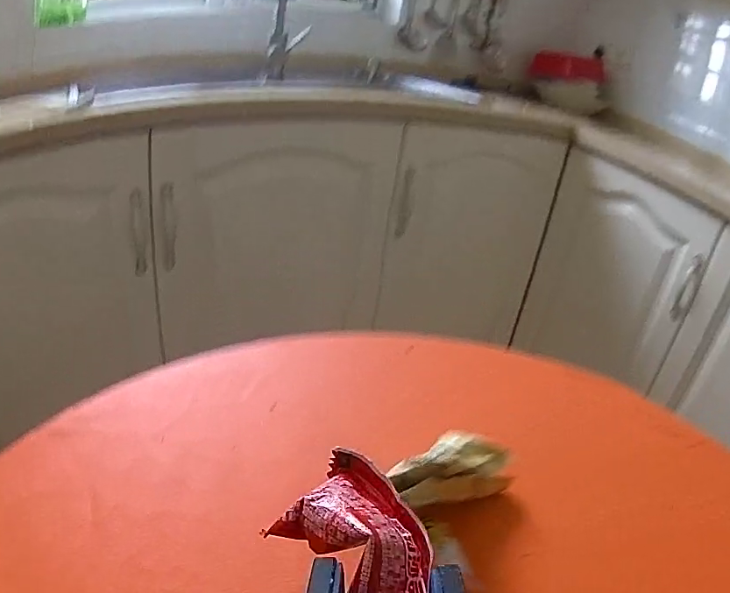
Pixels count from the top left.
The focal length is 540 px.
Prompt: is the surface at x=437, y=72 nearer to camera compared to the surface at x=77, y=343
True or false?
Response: false

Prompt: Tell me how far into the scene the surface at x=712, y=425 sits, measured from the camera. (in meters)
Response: 0.772 meters

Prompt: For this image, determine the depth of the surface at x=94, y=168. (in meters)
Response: 0.620 meters

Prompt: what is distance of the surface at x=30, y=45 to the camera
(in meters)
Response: 0.874 meters

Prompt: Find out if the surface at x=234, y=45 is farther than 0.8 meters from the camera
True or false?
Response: true

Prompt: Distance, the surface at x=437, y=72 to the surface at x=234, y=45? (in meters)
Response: 0.525 meters

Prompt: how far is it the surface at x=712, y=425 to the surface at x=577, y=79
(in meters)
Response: 0.981 meters

